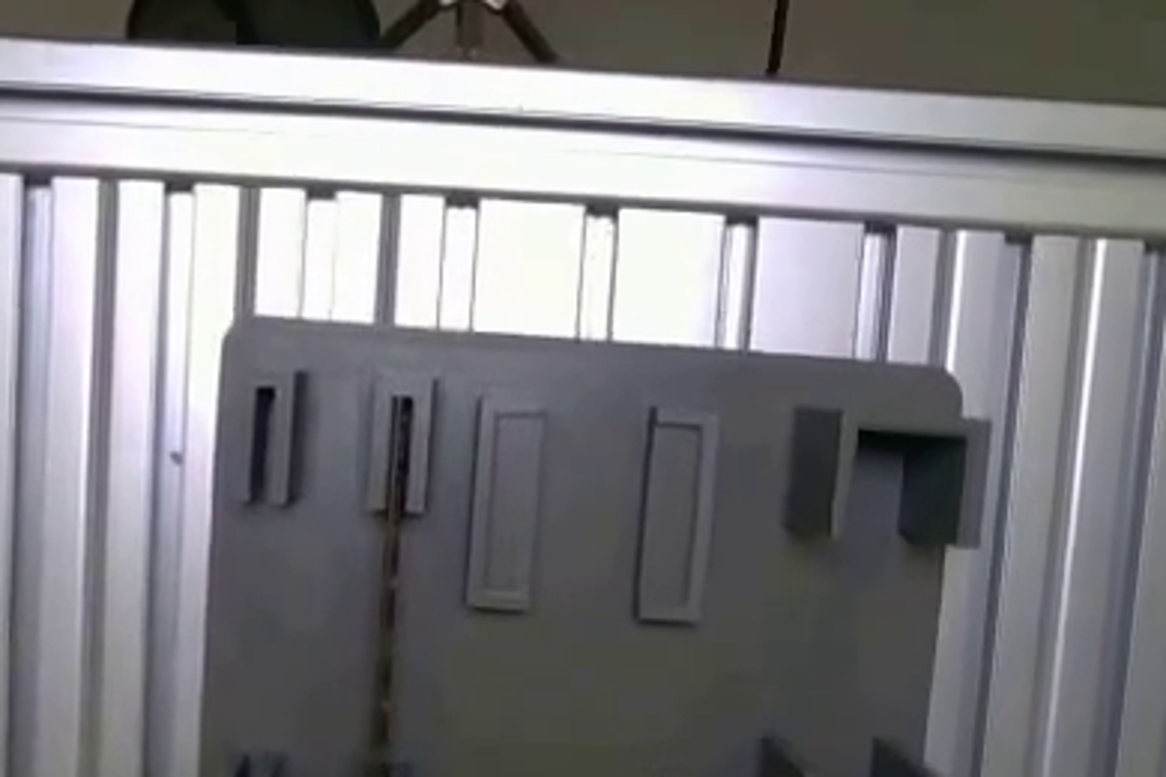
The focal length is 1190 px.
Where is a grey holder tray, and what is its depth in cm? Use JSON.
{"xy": [677, 551], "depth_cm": 32.3}
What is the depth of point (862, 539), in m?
0.330
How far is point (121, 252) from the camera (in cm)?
33.2
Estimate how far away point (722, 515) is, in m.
0.329
